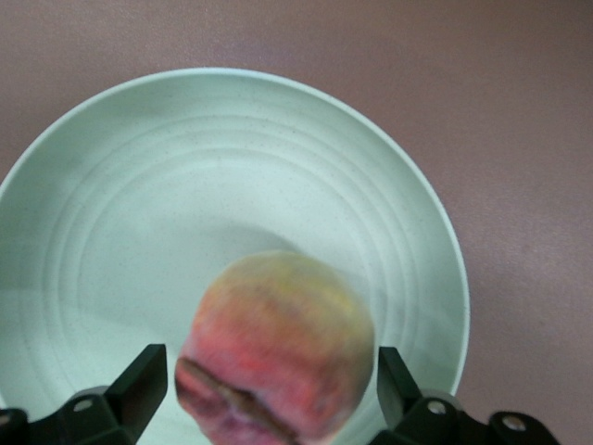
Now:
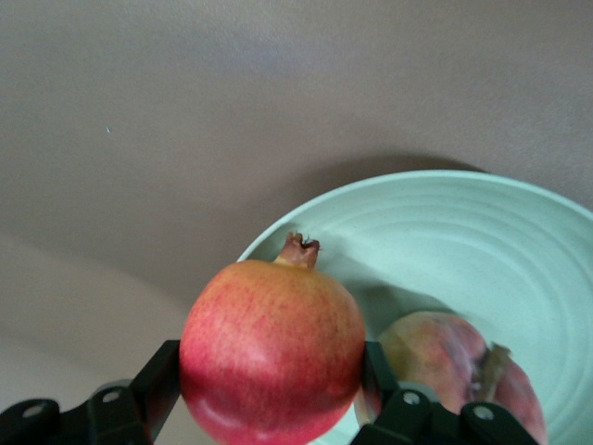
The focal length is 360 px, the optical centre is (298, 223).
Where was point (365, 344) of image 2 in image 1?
on the gripper
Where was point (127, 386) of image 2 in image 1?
on the gripper
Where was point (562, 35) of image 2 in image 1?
[384, 37]
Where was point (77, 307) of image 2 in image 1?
out of view
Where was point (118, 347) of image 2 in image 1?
out of view
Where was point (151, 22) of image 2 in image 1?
out of view
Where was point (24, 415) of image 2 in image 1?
on the gripper
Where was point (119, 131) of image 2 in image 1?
out of view
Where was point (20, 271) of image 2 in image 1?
out of view
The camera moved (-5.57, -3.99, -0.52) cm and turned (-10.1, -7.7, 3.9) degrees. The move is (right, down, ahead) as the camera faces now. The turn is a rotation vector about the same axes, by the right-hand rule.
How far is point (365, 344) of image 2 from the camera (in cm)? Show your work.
In image 1: it moves with the camera, so can't triangulate
Estimated depth ≈ 14.5 cm
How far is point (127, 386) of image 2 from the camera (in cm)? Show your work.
In image 1: it moves with the camera, so can't triangulate
Estimated depth ≈ 11.6 cm
